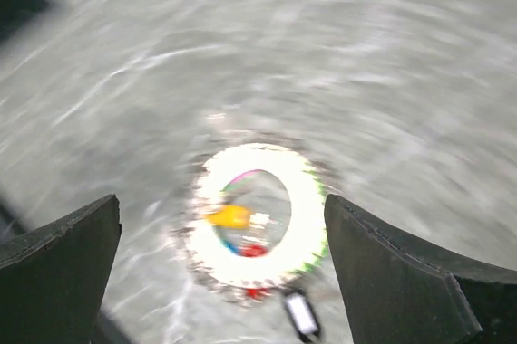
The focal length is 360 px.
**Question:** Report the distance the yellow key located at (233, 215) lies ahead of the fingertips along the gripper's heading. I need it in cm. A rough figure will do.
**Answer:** Looks like 10 centimeters.

